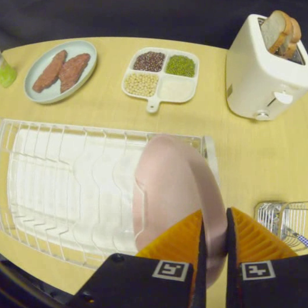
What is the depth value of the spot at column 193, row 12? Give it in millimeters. Approximately 382 millimeters.
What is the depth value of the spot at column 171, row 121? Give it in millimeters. Approximately 370 millimeters.
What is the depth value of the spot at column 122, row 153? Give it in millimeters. Approximately 341 millimeters.
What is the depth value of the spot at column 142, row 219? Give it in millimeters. Approximately 255 millimeters.
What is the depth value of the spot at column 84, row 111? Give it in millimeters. Approximately 377 millimeters.
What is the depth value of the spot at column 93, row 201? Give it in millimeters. Approximately 319 millimeters.
